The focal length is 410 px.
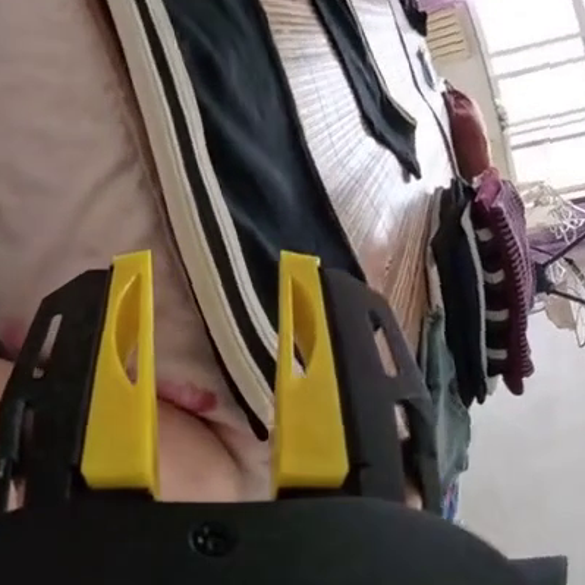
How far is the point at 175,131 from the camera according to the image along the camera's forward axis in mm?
222

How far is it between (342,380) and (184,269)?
185 mm

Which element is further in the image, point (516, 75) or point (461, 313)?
point (516, 75)

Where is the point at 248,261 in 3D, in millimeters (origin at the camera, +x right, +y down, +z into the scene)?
(-30, -21, 289)

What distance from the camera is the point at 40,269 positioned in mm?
229

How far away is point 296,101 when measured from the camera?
1.300 feet

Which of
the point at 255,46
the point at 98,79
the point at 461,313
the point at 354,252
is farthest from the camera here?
the point at 461,313

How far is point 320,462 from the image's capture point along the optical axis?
0.223 ft

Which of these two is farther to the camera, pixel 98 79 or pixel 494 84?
pixel 494 84

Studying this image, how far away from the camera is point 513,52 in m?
3.902

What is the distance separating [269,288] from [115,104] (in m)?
0.163

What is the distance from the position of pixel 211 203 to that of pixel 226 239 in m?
0.025

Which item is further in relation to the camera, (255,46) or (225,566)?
(255,46)

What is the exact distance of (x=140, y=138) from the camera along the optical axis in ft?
0.707

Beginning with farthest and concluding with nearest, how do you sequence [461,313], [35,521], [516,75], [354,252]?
[516,75], [461,313], [354,252], [35,521]

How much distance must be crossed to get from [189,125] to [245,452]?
246mm

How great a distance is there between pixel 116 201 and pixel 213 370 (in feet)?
0.417

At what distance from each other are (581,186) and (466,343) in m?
4.970

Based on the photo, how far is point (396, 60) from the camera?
93.1 centimetres

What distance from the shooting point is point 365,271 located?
473 mm

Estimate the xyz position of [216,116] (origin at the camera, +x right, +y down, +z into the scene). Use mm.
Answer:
(-51, -121, 265)

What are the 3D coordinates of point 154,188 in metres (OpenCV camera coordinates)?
(-0.081, -0.060, 0.228)

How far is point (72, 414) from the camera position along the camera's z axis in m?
0.067
